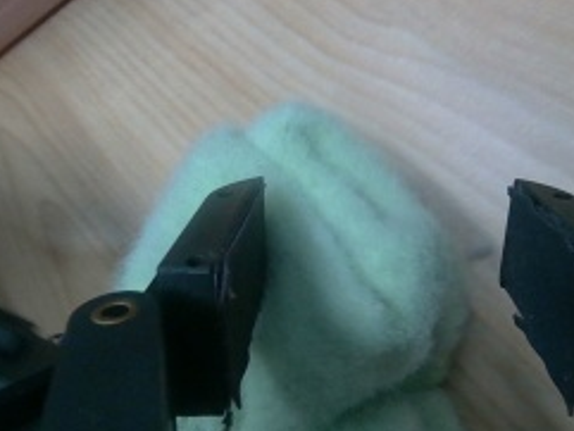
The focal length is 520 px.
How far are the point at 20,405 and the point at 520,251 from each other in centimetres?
8.0

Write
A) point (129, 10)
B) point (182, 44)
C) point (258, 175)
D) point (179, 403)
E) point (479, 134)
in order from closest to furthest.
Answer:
point (179, 403) → point (258, 175) → point (479, 134) → point (182, 44) → point (129, 10)

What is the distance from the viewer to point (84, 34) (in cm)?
22.9

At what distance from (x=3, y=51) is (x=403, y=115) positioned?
19.1 cm

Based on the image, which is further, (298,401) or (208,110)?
(208,110)

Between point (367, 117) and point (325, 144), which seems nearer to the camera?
point (325, 144)

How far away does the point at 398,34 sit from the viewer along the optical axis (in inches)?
6.64

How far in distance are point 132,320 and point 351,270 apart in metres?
0.041

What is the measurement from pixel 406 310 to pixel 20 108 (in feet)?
0.645

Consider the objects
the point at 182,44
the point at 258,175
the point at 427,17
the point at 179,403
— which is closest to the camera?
the point at 179,403

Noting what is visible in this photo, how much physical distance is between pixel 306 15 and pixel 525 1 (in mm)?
76

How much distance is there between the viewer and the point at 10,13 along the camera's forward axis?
0.230 m

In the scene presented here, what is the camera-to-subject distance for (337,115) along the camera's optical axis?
165 mm

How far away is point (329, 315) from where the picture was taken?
91 mm

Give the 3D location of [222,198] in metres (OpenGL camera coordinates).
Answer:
(-0.011, 0.003, -0.094)

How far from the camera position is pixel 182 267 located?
7.2 cm

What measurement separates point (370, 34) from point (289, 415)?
0.428ft

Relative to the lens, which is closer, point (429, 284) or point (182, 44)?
point (429, 284)

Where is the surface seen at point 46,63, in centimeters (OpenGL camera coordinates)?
(-10.3, 6.6, -23.0)

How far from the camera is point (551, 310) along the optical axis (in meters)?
0.080

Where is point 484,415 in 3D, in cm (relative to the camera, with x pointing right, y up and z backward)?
(4.6, -4.6, -11.7)

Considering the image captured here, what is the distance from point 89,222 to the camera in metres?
0.184

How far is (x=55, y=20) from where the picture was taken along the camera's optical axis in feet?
0.787
